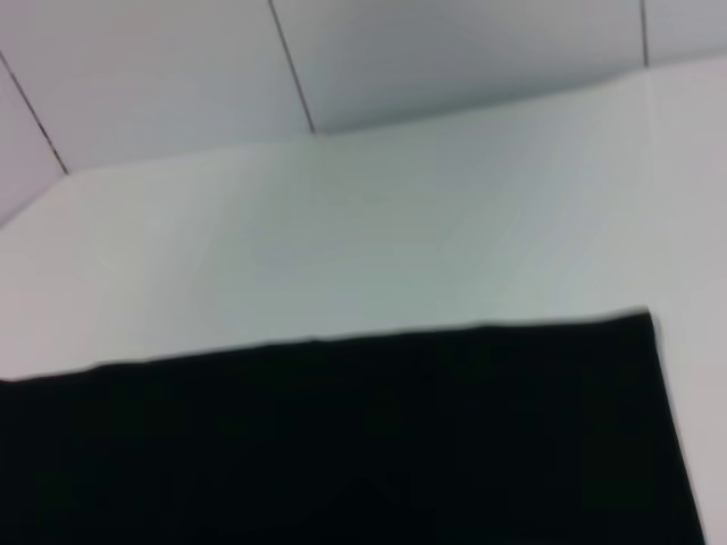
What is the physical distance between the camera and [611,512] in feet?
1.081

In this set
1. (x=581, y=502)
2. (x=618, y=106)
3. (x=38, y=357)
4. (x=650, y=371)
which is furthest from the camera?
(x=618, y=106)

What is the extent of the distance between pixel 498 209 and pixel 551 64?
0.267 meters

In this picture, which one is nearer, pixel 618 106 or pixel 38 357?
pixel 38 357

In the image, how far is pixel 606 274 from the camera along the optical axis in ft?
1.604

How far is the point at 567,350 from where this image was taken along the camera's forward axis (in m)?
0.431

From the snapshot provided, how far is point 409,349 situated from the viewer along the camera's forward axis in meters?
0.470

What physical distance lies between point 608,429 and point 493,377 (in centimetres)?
7.7

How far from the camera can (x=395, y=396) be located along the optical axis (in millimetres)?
432

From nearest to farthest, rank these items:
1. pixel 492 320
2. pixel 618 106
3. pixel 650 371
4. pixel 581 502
pixel 581 502, pixel 650 371, pixel 492 320, pixel 618 106

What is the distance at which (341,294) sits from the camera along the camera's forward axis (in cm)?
56.0

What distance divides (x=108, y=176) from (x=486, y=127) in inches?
20.84

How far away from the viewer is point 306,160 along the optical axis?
819 millimetres

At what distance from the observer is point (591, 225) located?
544 mm

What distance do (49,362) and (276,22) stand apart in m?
0.457

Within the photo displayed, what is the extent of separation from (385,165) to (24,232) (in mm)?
475

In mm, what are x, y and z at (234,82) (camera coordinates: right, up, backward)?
(-170, 241, -864)

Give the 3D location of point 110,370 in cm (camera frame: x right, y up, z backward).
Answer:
(-20.5, -7.6, -54.6)

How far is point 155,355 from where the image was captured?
1.839 feet

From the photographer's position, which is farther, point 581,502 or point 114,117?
point 114,117

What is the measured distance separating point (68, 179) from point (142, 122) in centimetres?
15.6

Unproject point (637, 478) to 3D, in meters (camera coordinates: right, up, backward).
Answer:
(0.132, -0.101, -0.342)

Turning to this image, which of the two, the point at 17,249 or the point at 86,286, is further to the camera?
the point at 17,249
